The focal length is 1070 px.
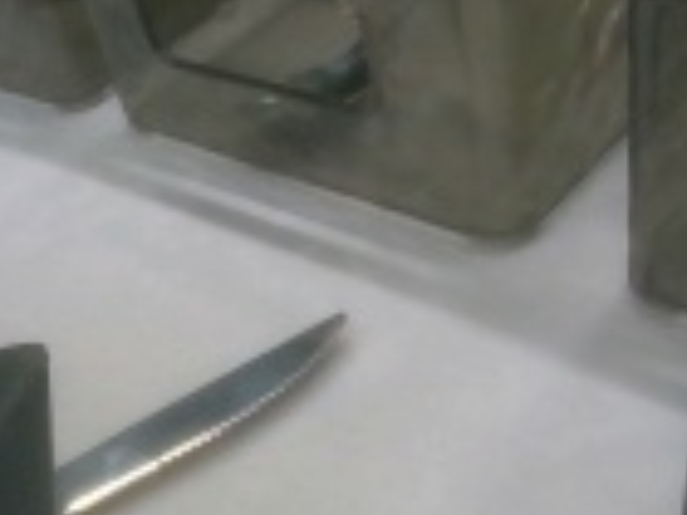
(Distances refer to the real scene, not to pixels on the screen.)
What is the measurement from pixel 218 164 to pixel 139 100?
34mm

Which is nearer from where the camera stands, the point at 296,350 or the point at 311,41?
the point at 296,350

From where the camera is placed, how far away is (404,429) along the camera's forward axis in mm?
228

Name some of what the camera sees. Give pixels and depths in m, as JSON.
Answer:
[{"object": "serrated blade", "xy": [188, 419], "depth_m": 0.237}]

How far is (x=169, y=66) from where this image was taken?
1.014 feet

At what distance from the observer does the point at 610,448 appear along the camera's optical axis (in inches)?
8.46

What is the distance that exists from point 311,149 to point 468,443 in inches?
4.02

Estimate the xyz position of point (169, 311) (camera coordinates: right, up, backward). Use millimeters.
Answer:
(-45, -14, -272)

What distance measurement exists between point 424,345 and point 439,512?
0.05 m

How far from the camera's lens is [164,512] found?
0.724 ft

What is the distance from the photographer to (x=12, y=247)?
306 mm

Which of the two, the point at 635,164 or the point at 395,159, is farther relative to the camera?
the point at 395,159

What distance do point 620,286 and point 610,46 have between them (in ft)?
0.20

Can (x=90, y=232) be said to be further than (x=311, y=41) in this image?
Yes

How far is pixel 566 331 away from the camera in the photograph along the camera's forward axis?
243mm

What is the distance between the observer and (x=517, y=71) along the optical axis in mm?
242

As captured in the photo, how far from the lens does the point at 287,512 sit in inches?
8.49

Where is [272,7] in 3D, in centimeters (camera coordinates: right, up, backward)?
(-1.9, 6.3, -27.7)
